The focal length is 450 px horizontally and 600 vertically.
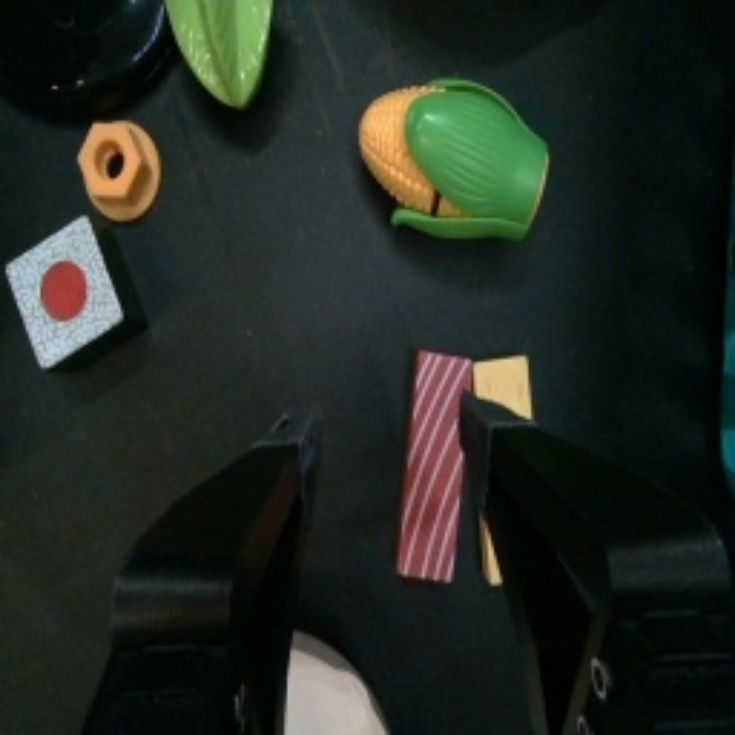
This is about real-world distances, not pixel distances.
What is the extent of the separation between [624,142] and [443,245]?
97mm

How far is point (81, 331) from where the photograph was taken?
17.5cm

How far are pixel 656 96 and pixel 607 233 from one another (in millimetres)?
58

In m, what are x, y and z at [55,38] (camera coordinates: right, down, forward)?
(-0.133, -0.104, 0.190)

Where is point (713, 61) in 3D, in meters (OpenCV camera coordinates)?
(0.169, -0.112, 0.219)

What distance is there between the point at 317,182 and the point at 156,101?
0.08 metres

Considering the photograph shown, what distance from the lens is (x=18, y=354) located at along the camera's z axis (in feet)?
0.65

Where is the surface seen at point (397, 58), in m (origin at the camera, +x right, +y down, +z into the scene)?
(0.013, -0.108, 0.212)

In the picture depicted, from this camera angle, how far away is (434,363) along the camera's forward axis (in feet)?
0.66

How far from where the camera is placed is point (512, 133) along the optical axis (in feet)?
0.59

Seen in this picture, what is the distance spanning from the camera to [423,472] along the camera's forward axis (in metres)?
0.20

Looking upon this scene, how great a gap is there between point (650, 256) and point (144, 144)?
9.32 inches

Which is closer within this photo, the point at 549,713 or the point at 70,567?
the point at 549,713

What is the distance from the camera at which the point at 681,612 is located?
7.0 centimetres

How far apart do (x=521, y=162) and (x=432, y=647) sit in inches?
6.29

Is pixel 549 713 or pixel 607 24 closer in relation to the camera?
pixel 549 713

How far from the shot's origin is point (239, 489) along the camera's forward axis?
0.10 meters

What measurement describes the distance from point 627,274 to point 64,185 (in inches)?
10.30

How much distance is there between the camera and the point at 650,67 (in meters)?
0.22

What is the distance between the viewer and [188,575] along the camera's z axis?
2.88 inches
